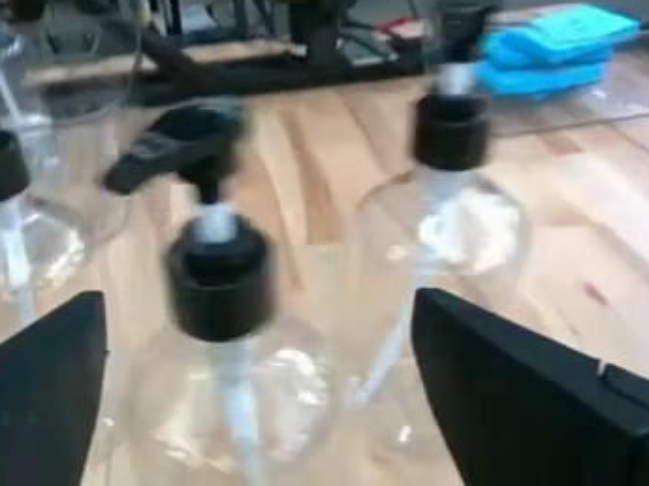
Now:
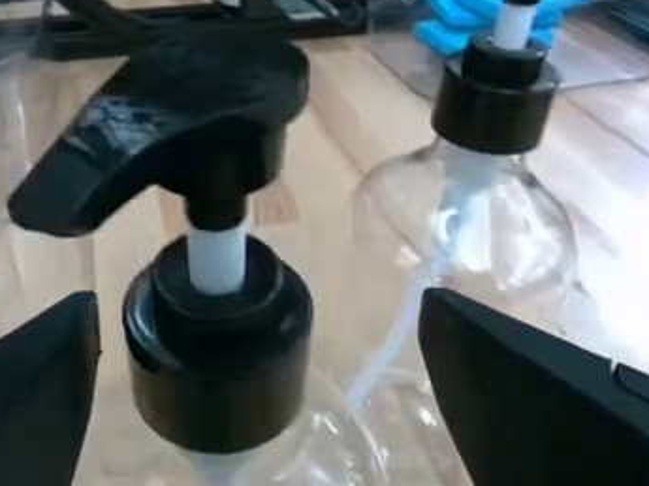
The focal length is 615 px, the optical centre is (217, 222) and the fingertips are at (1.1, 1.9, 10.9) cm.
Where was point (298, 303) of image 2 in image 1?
[265, 251]
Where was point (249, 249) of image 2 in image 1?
[235, 217]
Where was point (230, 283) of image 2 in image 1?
[223, 236]
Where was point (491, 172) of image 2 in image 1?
[456, 185]
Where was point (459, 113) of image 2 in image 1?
[425, 143]
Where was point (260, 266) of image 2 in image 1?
[242, 227]
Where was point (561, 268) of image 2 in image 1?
[520, 259]
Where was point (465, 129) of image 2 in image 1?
[431, 154]
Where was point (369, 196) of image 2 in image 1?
[370, 211]
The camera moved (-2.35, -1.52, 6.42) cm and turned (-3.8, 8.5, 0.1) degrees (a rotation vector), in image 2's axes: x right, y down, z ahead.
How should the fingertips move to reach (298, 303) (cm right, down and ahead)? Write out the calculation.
Match in image 1: (265, 251)
Lens distortion: small
Corrected for the turn = (265, 251) rotated by (3.8, -8.5, -0.1) degrees = (174, 210)
Parallax in x = 174 - 298 = -124 px
Pixels from centre = 174 - 217 = -43 px
Depth = (focal length * move right - pixels from centre * move ahead) / parallax = (615 * (-2.35) - (-43) * 6.42) / (-124) = (-1445.25 - (-276.06)) / (-124) = -1169.19 / (-124) = 9.4 cm
Right of the camera = (x - centre x) * depth / focal length = (298 - 217) * 9.4 / 615 = 1.2 cm
Down from the camera = (y - centre y) * depth / focal length = (303 - 222) * 9.4 / 615 = 1.2 cm
From the fingertips = (right, down, depth) - fingertips = (1.2, 1.2, 9.4) - (1.1, 1.9, 10.9) = (0.1, -0.7, -1.5) cm
Between the fingers? maybe
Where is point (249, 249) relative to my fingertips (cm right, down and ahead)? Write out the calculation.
Match in image 1: (235, 217)
Lens distortion: small
Corrected for the turn = (235, 217) rotated by (3.8, -8.5, -0.1) degrees = (143, 176)
Parallax in x = 143 - 249 = -106 px
Pixels from centre = 143 - 217 = -74 px
Depth = (focal length * move right - pixels from centre * move ahead) / parallax = (615 * (-2.35) - (-74) * 6.42) / (-106) = (-1445.25 - (-475.08)) / (-106) = -970.17 / (-106) = 9.2 cm
Right of the camera = (x - centre x) * depth / focal length = (249 - 217) * 9.2 / 615 = 0.5 cm
Down from the camera = (y - centre y) * depth / focal length = (249 - 222) * 9.2 / 615 = 0.4 cm
From the fingertips = (right, down, depth) - fingertips = (0.5, 0.4, 9.2) - (1.1, 1.9, 10.9) = (-0.6, -1.5, -1.7) cm
Between the fingers? no
